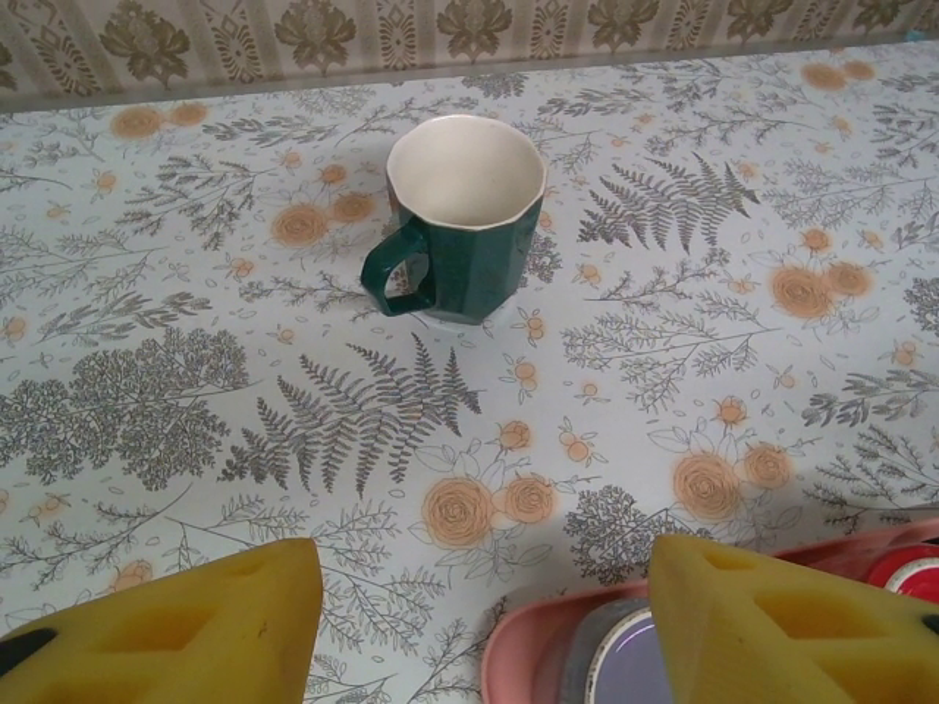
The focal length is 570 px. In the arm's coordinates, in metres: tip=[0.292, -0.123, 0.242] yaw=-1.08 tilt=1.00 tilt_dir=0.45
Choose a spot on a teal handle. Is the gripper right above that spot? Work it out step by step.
Teal handle: at (408, 242)
Spot straight below the gripper: (455, 655)
Error right in the picture ~ -0.028 m
Error up in the picture ~ 0.179 m
Picture right, in the arm's axes = (cos(yaw), sin(yaw)) = (cos(-1.08), sin(-1.08)) = (0.471, -0.882)
Picture up, in the arm's axes = (-sin(yaw), cos(yaw)) = (0.882, 0.471)
Move = error right * picture right + error up * picture up = -0.028 * (0.471, -0.882) + 0.179 * (0.882, 0.471) = (0.145, 0.109) m
Goal = tip + move = (0.292, -0.123) + (0.145, 0.109) = (0.437, -0.014) m
Length of the move = sqrt(0.145**2 + 0.109**2) = 0.181 m
Lined up (within 0.02 m)? 0.181 >= 0.02, so no
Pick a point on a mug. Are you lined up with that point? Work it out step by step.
Mug: at (464, 175)
Spot straight below the gripper: (455, 655)
Error right in the picture ~ 0.000 m
Error up in the picture ~ 0.242 m
Picture right, in the arm's axes = (cos(yaw), sin(yaw)) = (cos(-1.08), sin(-1.08)) = (0.471, -0.882)
Picture up, in the arm's axes = (-sin(yaw), cos(yaw)) = (0.882, 0.471)
Move = error right * picture right + error up * picture up = 0.000 * (0.471, -0.882) + 0.242 * (0.882, 0.471) = (0.213, 0.114) m
Goal = tip + move = (0.292, -0.123) + (0.213, 0.114) = (0.505, -0.009) m
Length of the move = sqrt(0.213**2 + 0.114**2) = 0.242 m
Lined up (within 0.02 m)? 0.242 >= 0.02, so no
